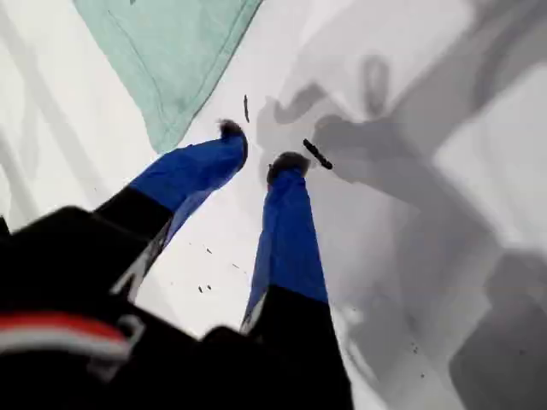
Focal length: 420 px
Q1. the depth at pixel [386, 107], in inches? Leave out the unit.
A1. 5.8

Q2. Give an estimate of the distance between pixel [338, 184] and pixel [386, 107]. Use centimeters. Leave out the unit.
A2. 3.8

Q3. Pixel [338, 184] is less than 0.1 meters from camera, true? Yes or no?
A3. no

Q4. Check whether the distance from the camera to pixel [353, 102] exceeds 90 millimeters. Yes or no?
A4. yes

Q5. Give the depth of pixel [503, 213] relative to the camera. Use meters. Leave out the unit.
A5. 0.131

